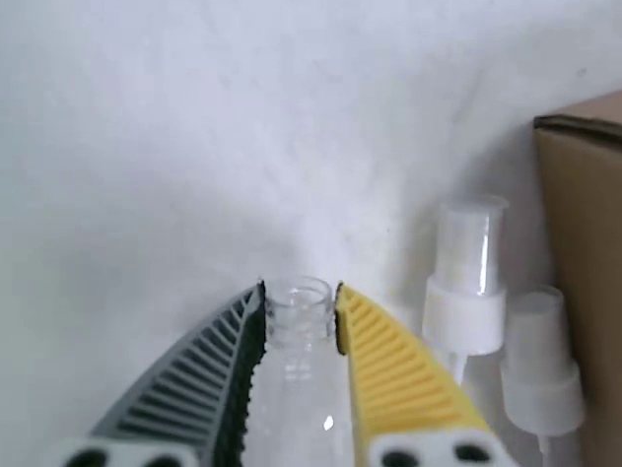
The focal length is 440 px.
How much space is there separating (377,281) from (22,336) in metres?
0.13

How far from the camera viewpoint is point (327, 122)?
138mm

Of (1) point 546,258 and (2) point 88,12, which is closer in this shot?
(2) point 88,12

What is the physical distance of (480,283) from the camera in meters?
0.14

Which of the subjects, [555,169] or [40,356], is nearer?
[555,169]

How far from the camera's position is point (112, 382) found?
0.549ft

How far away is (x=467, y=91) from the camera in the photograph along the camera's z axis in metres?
0.14

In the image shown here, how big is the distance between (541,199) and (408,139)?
0.05 m

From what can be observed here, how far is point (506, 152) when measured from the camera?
0.14m

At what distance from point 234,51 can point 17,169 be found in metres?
0.08

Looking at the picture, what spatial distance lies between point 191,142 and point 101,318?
72mm

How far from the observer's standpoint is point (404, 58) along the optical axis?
13.3 cm

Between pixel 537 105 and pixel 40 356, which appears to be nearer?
pixel 537 105

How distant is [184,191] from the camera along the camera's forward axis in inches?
5.67

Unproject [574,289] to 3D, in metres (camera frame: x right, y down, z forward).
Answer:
(0.085, 0.018, 0.144)

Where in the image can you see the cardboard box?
(587, 251)

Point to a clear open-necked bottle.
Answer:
(298,389)

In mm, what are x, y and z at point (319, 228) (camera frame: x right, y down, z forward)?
(3, -2, 149)

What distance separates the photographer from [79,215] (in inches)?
5.76
